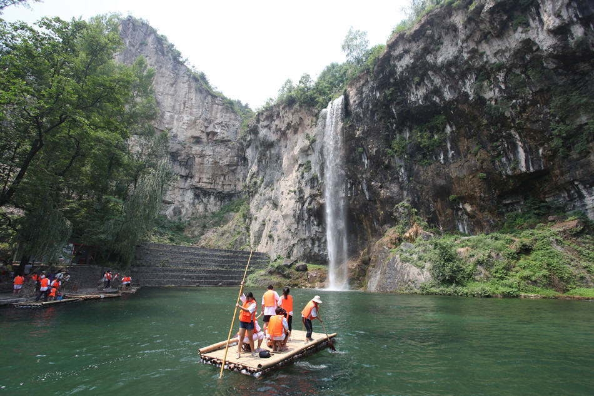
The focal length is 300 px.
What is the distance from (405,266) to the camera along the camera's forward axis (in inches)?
811

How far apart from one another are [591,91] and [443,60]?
9155 millimetres

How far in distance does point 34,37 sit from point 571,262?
1104 inches

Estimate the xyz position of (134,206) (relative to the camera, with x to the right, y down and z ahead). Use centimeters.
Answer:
(-1169, 58, 2136)

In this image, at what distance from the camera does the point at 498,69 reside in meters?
20.6

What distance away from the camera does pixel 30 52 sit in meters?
12.4

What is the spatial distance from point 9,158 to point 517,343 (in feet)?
62.3

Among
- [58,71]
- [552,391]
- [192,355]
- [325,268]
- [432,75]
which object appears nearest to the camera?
[552,391]

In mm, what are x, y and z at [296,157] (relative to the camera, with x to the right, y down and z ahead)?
(-39, -5022, 36781)

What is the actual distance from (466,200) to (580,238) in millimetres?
7247

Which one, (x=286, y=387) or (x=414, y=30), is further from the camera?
(x=414, y=30)

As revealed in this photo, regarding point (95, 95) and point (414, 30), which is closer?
point (95, 95)

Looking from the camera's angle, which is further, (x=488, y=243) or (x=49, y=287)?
(x=488, y=243)

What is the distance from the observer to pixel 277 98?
41781 millimetres

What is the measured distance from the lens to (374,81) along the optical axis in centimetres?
2742

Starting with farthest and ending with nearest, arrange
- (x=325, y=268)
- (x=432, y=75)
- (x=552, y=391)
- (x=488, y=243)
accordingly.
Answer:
(x=325, y=268)
(x=432, y=75)
(x=488, y=243)
(x=552, y=391)

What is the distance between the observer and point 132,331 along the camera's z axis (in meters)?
8.77

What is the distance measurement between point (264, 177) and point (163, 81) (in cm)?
2849

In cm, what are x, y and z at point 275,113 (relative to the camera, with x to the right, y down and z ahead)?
(-295, -1154, 4069)

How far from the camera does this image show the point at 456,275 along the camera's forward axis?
722 inches

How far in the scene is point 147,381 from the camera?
5.14 meters

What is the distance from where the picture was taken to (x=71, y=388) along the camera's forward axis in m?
4.75

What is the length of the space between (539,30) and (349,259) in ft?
72.3
